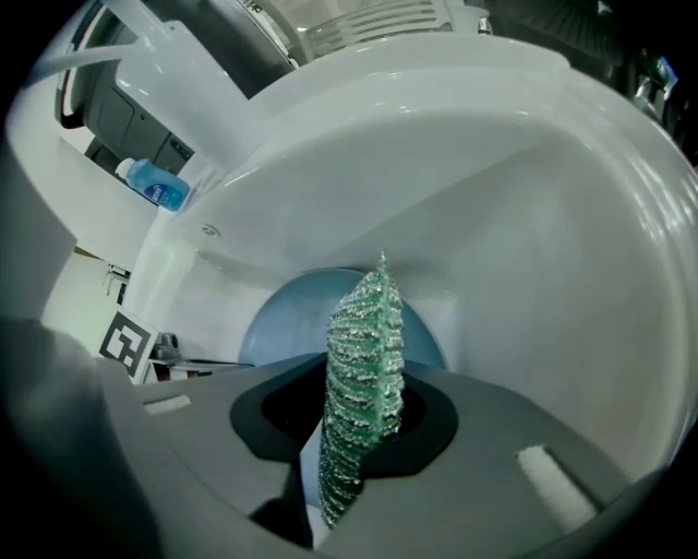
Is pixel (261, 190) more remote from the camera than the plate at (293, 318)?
nope
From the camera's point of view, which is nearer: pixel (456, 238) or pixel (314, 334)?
pixel (456, 238)
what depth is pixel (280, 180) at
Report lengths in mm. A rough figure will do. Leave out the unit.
86
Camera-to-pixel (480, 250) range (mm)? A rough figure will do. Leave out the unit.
89
